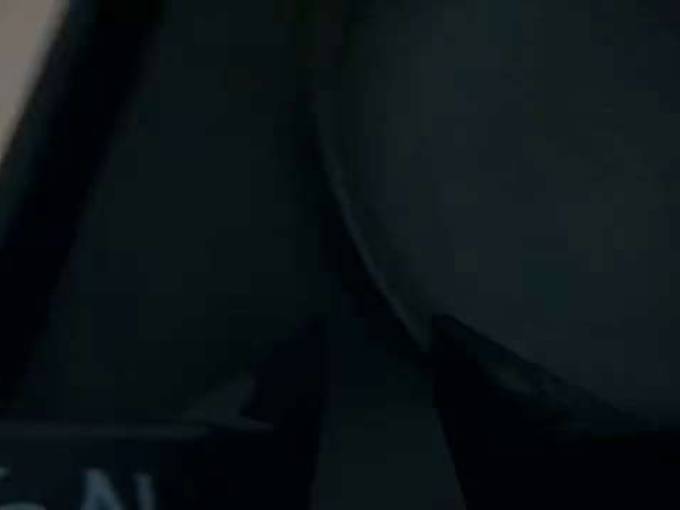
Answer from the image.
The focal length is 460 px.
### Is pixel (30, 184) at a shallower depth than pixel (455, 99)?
Yes

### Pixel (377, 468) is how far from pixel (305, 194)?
Close to 10.8 cm.

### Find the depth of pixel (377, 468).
Pixel (377, 468) sits about 17.2 cm away.

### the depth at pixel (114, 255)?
That's 16.7 cm.

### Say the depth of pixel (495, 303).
That's 17.0 cm.

